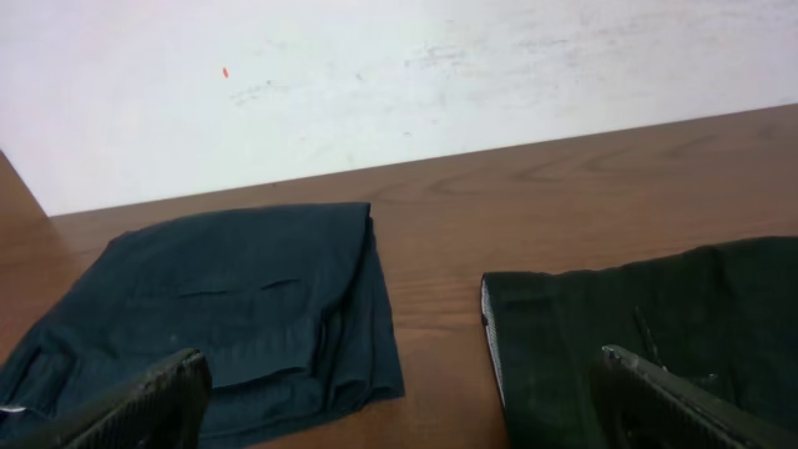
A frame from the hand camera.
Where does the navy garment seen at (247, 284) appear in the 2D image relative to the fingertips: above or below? Above.
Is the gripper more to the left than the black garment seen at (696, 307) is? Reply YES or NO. YES.
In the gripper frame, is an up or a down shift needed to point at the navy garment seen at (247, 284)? Down.
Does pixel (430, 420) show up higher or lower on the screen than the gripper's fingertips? Lower.
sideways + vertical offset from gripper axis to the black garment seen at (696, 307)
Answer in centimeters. 21.0 cm right and 10.7 cm down.
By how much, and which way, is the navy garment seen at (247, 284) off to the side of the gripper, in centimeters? 12.2 cm left.
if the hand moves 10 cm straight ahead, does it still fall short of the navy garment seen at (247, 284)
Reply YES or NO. YES.
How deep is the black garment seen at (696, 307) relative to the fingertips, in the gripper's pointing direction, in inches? ~6.3 in.
